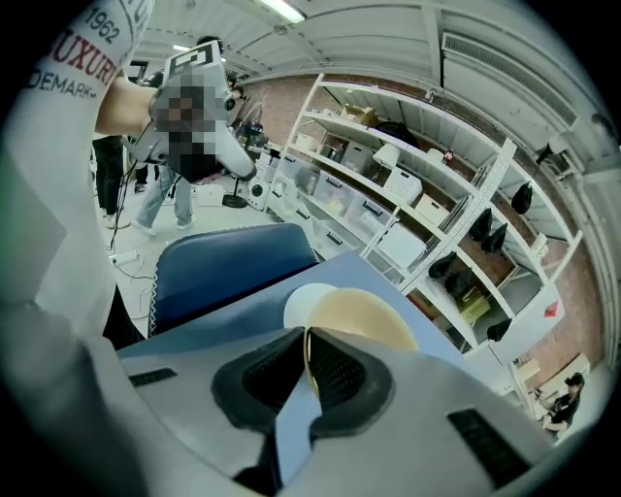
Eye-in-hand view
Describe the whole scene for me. A gripper with dark, ridged fingers is closed on the rim of a pale yellow dish, with a white round item beside it on a blue surface. Behind it are a blue chair and tall white shelves filled with bins, boxes and dark hanging bundles. A person in a white printed shirt is close by on the left, and other people are further back in the room.
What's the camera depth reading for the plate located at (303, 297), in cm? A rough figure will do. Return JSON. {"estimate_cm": 21}
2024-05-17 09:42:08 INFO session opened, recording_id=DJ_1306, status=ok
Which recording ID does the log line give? DJ_1306
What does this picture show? A fisheye view from a gripper holding the edge of a pale yellow dish at a blue table, in a room with white storage shelves and several people.
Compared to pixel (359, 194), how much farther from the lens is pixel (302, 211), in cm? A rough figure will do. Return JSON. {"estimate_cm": 39}
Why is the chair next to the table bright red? The chair is actually blue, not red.
